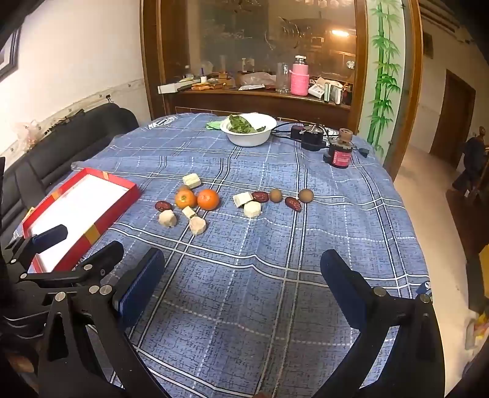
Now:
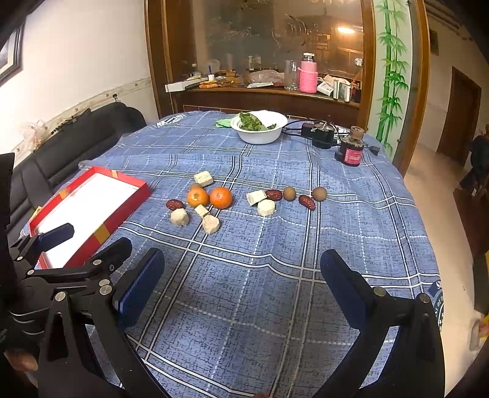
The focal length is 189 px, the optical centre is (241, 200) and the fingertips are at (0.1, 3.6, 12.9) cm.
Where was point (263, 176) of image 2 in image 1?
[251, 178]
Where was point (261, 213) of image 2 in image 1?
[247, 215]
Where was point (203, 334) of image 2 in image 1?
[189, 332]
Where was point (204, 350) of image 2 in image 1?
[190, 348]
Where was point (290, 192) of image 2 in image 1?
[276, 194]
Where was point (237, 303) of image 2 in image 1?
[222, 303]
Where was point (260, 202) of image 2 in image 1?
[246, 204]
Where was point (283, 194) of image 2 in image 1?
[269, 196]
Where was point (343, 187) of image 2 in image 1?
[330, 189]
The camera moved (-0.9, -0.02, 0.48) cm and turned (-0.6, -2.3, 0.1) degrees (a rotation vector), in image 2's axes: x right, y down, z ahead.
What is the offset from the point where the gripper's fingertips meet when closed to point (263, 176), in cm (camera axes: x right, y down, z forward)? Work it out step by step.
Match in image 1: (251, 178)
Lens distortion: small
With the camera's turn undone = (251, 178) rotated by (0.6, 2.3, -0.1) degrees = (259, 176)
Disparity in x = 259 - 263 = -4 px, too small to triangulate
Depth ≈ 36.3 cm
Right of the camera = (x - centre x) · depth / focal length = (263 - 241) · 36.3 / 189 = 4.2 cm
Down from the camera = (y - centre y) · depth / focal length = (176 - 200) · 36.3 / 189 = -4.6 cm
From the fingertips = (right, down, depth) - fingertips = (4.2, -4.6, 36.3) - (0.1, 3.6, 12.9) = (4.1, -8.2, 23.4) cm
Between the fingers? no
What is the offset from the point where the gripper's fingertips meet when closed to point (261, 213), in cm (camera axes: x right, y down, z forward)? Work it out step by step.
Match in image 1: (247, 215)
Lens distortion: small
With the camera's turn undone = (247, 215) rotated by (0.6, 2.3, -0.1) degrees = (255, 213)
Disparity in x = 255 - 261 = -6 px, too small to triangulate
Depth ≈ 28.2 cm
Right of the camera = (x - centre x) · depth / focal length = (261 - 241) · 28.2 / 189 = 3.0 cm
Down from the camera = (y - centre y) · depth / focal length = (213 - 200) · 28.2 / 189 = 1.9 cm
From the fingertips = (right, down, depth) - fingertips = (3.0, 1.9, 28.2) - (0.1, 3.6, 12.9) = (2.9, -1.7, 15.3) cm
Between the fingers? no
